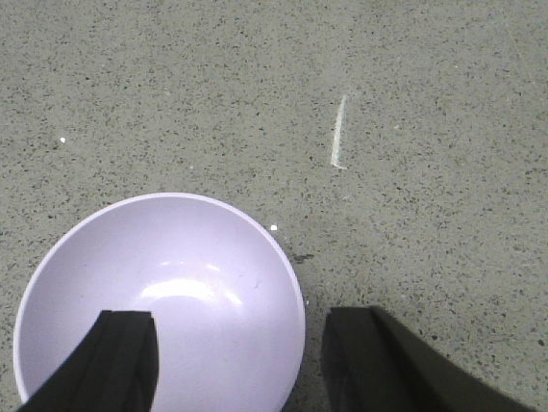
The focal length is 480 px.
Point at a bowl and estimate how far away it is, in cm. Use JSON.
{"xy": [181, 257], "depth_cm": 27.3}
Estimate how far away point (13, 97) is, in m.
0.358
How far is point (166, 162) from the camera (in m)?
0.330
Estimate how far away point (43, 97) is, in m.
0.358
